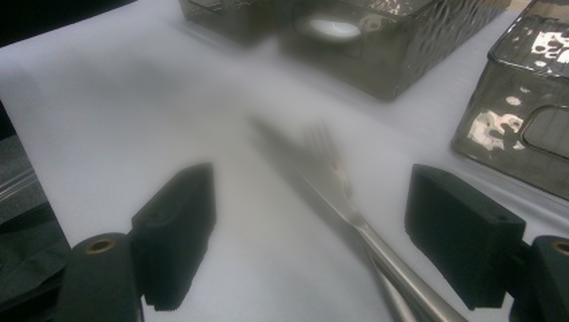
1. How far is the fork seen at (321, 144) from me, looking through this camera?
About 235 millimeters.
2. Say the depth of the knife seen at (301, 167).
About 205 millimeters.
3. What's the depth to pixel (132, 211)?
About 211 millimeters.
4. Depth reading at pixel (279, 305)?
About 161 millimeters.
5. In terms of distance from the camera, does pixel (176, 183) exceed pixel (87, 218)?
No.
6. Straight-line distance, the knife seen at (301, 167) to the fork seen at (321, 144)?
About 39 millimeters.
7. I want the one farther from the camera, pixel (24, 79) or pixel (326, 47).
Pixel (24, 79).
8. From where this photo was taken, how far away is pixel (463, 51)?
About 303 millimeters.
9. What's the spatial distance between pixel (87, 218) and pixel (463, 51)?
About 377 millimeters.
